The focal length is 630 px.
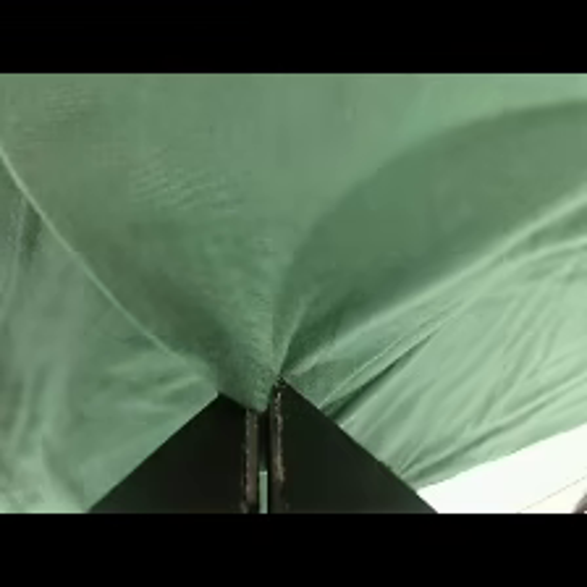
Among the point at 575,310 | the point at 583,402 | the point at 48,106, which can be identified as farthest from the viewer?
the point at 583,402

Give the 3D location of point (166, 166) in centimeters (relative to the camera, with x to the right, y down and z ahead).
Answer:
(-3.2, -4.1, 18.7)

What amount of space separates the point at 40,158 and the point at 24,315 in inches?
2.11

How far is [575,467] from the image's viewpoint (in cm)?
61.2

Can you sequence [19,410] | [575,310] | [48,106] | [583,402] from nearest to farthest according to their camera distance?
[48,106] → [19,410] → [575,310] → [583,402]

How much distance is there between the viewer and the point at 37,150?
164 millimetres

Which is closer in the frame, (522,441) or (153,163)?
(153,163)

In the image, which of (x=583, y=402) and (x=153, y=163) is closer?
(x=153, y=163)

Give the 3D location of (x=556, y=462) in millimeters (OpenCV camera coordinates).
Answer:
(258, 145, 573)

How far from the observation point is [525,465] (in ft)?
1.74

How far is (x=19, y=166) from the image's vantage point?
165 mm

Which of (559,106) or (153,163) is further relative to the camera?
(559,106)

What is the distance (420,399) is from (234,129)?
22.3 cm

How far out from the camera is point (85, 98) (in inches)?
6.40

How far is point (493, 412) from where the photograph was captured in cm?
42.9

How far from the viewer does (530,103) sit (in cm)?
25.8

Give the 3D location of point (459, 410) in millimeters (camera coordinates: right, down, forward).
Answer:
(118, 67, 398)

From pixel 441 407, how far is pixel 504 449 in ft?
0.44

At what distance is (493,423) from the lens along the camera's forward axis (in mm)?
440

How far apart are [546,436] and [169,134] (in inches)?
17.53

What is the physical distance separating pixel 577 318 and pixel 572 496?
35.1 centimetres

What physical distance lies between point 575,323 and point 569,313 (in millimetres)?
19

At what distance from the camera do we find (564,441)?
1.799 feet
